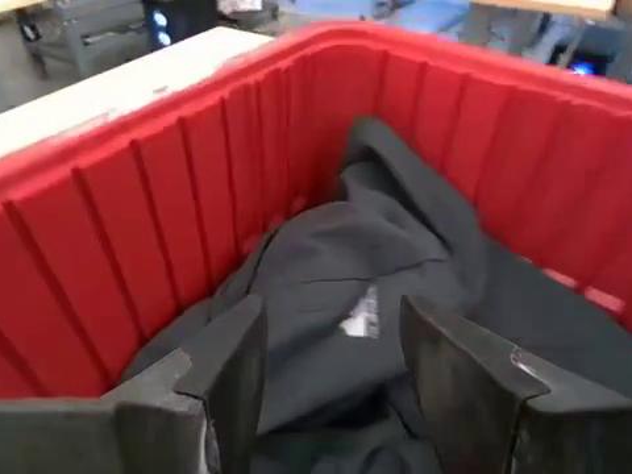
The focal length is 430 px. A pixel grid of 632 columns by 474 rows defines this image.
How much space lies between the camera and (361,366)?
0.784 ft

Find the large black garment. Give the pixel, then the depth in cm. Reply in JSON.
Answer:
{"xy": [356, 316], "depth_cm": 25.2}

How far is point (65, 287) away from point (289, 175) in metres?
0.19

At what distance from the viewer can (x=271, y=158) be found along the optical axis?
0.32 meters

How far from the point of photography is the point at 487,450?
0.07 metres

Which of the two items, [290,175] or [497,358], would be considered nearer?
[497,358]

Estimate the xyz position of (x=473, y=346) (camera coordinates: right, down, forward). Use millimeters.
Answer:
(28, 19, 76)

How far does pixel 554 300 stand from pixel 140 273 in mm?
293

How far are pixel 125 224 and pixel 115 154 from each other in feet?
0.13

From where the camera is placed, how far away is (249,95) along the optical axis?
0.27m

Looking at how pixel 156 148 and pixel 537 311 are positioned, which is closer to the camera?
pixel 156 148

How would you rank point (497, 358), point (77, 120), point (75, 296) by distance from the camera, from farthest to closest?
point (77, 120), point (75, 296), point (497, 358)

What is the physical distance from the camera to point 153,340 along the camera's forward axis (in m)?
0.28

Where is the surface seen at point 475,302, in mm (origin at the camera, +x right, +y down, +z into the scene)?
(106, 43, 288)

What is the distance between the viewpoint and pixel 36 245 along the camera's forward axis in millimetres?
188

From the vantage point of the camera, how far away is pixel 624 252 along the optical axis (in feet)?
0.99

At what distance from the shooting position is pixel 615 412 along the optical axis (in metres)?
0.04

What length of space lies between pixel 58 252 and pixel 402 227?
0.21 metres
